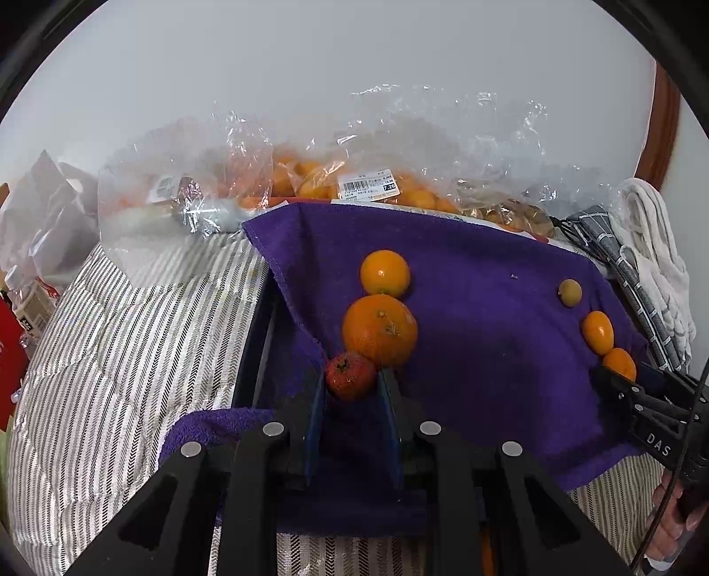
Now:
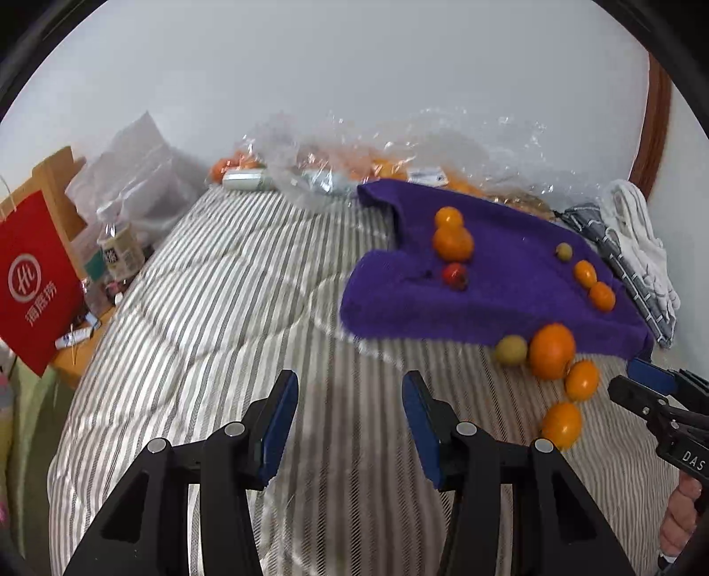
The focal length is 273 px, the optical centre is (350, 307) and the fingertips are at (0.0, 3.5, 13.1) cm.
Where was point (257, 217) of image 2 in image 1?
[123, 291]
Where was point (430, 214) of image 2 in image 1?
[355, 263]
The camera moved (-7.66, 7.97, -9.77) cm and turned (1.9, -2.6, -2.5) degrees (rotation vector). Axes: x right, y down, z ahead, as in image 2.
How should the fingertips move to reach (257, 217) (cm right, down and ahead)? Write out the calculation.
Match in image 1: (123, 291)
Lens distortion: too large to triangulate
Estimated depth ≈ 28.0 cm
Right of the camera ≈ -10.4 cm
Down from the camera ≈ -10.0 cm
From the fingertips = (right, down, depth) − fingertips = (-10.4, -10.0, 28.0) − (0.0, 3.5, 13.1) = (-10.4, -13.5, 14.9) cm
Between the fingers? no
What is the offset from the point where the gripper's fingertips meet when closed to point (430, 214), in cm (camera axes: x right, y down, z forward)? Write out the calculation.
Match in image 1: (355, 263)
Lens distortion: too large to triangulate
Estimated depth ≈ 29.8 cm
Right of the camera ≈ 9.4 cm
Down from the camera ≈ -10.9 cm
From the fingertips = (right, down, depth) − fingertips = (9.4, -10.9, 29.8) − (0.0, 3.5, 13.1) = (9.4, -14.4, 16.7) cm
Between the fingers? no
